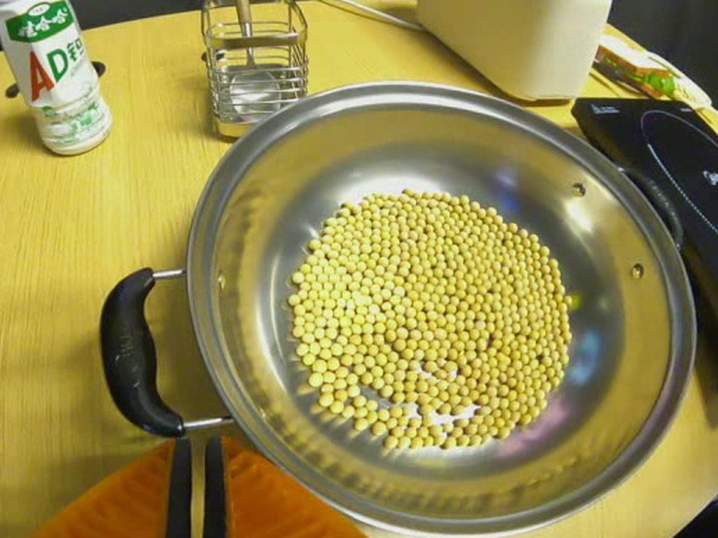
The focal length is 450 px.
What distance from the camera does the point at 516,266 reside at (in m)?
0.289

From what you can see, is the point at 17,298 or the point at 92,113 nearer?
the point at 17,298

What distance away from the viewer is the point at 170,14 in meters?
0.509

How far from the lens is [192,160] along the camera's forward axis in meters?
0.316

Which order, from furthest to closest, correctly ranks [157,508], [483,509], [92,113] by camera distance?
1. [92,113]
2. [483,509]
3. [157,508]

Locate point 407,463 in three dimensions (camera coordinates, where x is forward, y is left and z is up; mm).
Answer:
(199, -31, -105)

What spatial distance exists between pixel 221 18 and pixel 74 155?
7.44 inches

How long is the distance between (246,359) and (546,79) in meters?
0.414

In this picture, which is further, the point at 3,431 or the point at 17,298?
the point at 17,298

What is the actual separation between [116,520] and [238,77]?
12.72 inches

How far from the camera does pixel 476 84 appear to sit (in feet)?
1.486

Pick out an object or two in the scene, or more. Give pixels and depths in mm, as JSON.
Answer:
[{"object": "yellow table", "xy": [3, 289], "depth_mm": 217}]

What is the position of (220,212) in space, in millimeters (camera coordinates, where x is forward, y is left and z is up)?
(194, 63, 30)

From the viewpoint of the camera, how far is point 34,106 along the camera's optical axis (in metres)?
0.248

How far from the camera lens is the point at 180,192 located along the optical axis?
11.58 inches

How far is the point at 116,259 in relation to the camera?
0.252 meters

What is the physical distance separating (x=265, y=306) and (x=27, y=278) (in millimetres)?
161

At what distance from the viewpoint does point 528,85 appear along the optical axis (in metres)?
0.407
